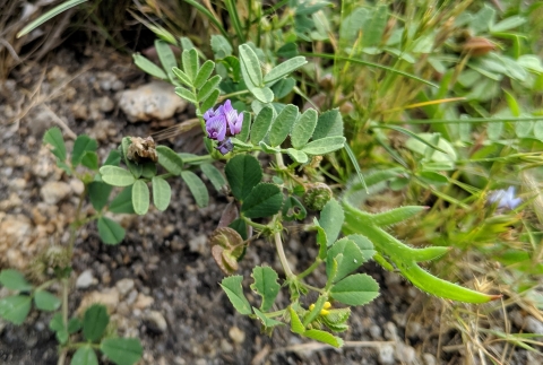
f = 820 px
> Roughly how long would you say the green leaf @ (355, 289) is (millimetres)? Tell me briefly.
That's around 13 millimeters.
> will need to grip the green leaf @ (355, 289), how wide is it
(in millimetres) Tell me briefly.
That'd be about 8 millimeters.
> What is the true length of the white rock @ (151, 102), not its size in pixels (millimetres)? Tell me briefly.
Somewhere around 23 millimeters.
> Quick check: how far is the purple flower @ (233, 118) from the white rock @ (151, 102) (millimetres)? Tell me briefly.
Estimated: 67 millimeters.
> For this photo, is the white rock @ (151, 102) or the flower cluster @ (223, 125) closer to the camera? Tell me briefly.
The flower cluster is in front.
